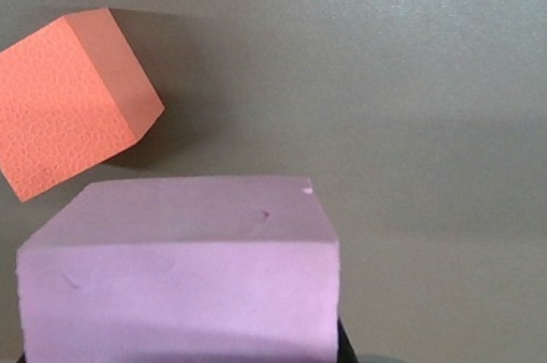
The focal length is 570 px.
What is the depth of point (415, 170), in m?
0.298
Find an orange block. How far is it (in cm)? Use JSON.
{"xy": [53, 103], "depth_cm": 23.4}
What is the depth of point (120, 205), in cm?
14.2
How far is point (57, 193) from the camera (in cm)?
31.2
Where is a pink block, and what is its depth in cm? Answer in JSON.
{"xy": [179, 299], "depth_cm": 11.6}
